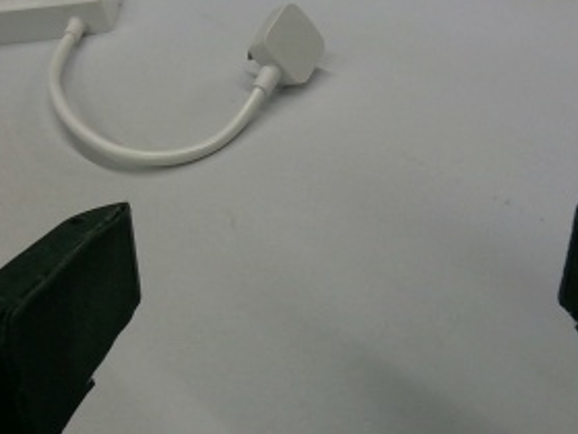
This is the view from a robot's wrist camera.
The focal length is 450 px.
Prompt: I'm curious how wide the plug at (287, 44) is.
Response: The plug at (287, 44): about 0.036 m.

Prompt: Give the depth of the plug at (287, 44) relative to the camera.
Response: It's 0.245 m away.

